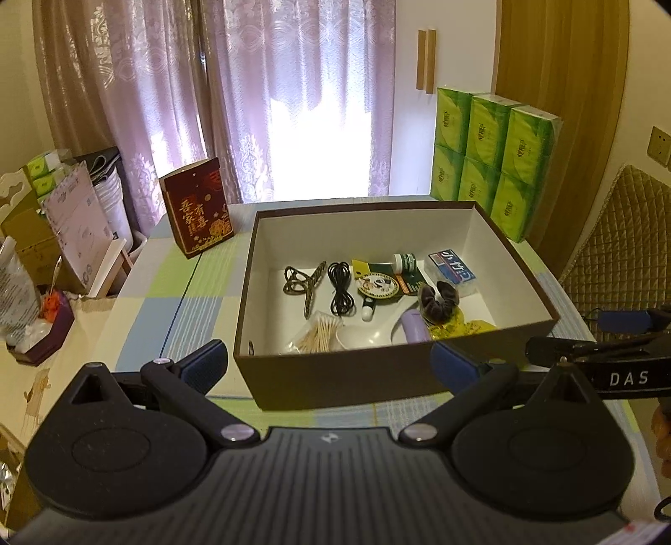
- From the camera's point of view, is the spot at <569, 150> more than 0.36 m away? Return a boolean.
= True
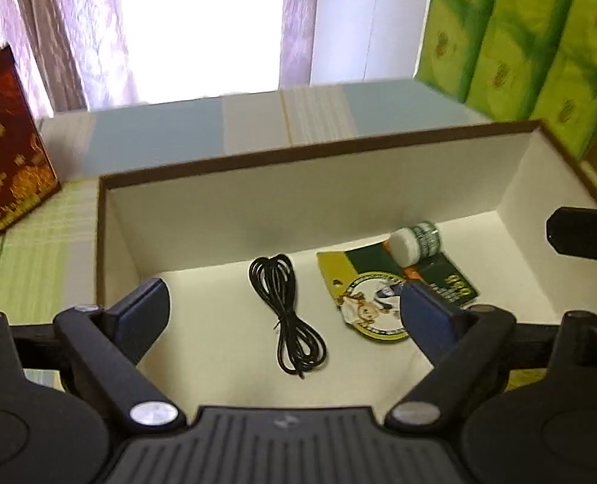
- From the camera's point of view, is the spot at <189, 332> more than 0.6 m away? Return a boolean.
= False
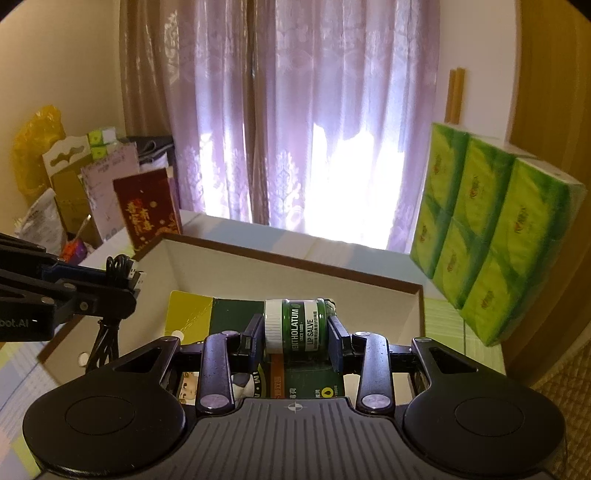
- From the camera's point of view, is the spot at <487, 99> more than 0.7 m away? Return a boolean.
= False
